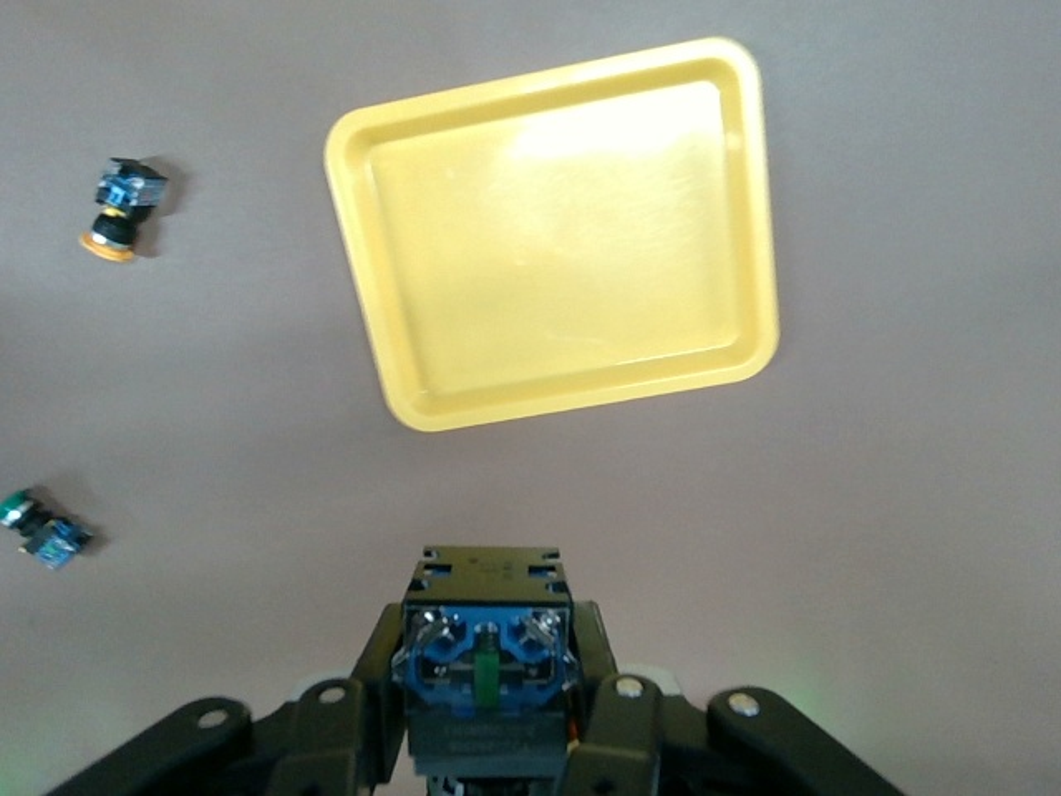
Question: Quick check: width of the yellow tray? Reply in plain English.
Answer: My estimate is 33.3 cm.

